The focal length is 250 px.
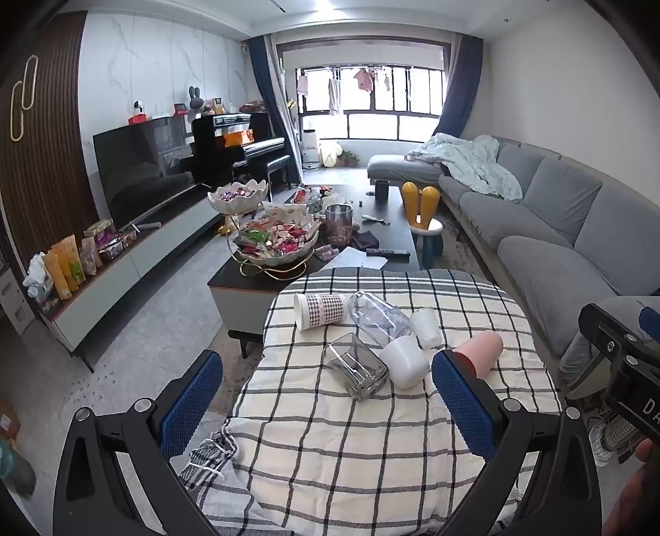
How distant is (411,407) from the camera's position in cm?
33.7

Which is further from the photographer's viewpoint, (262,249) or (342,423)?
(262,249)

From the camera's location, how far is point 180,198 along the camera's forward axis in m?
1.867

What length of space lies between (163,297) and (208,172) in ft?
4.652

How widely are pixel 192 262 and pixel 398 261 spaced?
1547mm

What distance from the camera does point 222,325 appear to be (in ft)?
3.860

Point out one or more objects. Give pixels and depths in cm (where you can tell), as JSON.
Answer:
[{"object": "glass tumbler", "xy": [356, 366]}, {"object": "white cup", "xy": [406, 363], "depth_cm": 34.9}]

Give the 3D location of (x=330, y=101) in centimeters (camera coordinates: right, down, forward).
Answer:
(5.0, -304.2, 352.7)

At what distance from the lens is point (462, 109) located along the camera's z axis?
7.663 ft

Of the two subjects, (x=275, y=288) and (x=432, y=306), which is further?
(x=275, y=288)

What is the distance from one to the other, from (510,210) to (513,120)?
1661mm

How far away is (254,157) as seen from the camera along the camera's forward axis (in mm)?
2270

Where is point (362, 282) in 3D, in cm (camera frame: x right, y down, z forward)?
(8.4, 0.5, 59.9)

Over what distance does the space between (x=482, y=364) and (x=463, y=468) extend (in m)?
0.163

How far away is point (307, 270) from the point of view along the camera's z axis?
80.6cm

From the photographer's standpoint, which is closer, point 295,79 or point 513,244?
point 513,244

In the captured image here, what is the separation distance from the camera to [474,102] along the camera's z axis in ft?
7.383

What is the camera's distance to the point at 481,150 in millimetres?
1953
